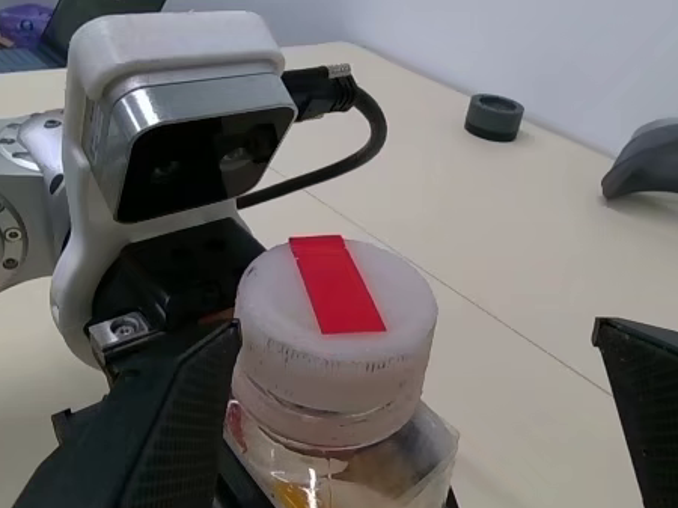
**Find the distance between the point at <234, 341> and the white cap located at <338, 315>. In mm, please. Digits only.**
25

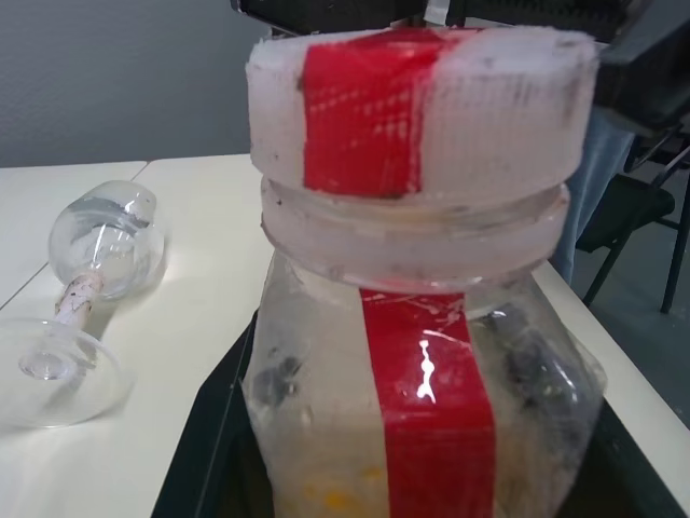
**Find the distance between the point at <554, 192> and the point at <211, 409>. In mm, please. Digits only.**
59

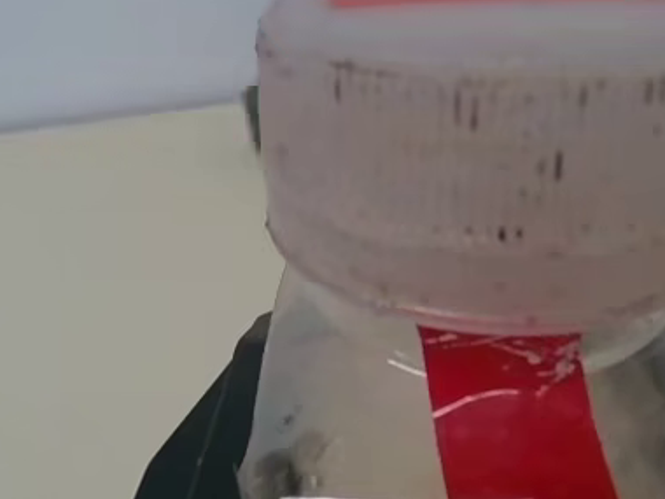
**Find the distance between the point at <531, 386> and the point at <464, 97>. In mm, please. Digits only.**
27

